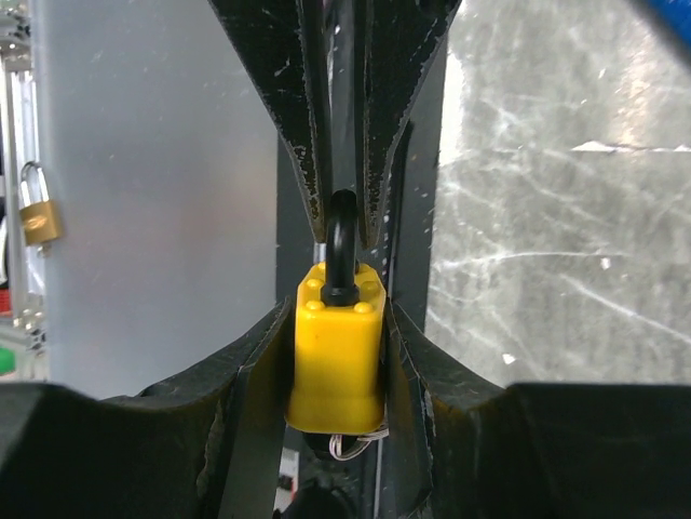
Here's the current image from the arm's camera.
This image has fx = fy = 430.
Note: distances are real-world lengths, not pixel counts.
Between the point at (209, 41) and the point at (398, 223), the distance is 27.5 centimeters.
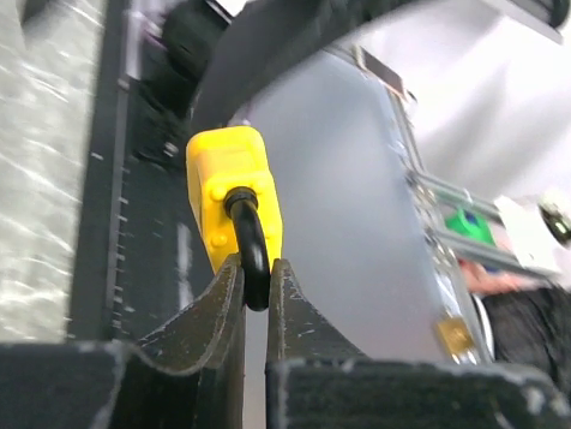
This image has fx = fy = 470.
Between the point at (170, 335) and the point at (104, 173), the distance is 42.1 centimeters.
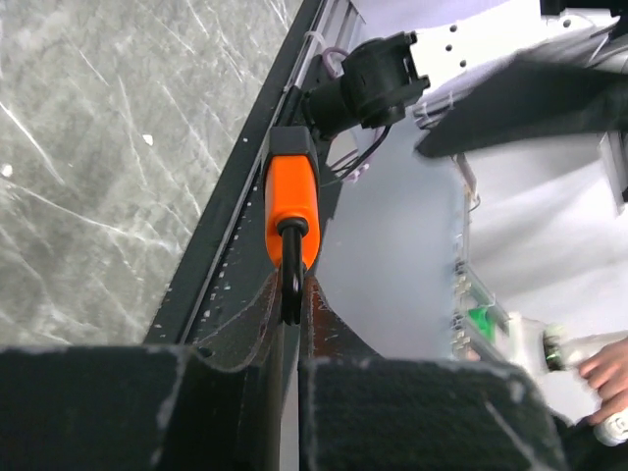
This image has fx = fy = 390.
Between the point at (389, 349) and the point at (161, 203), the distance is 37.2 centimeters.
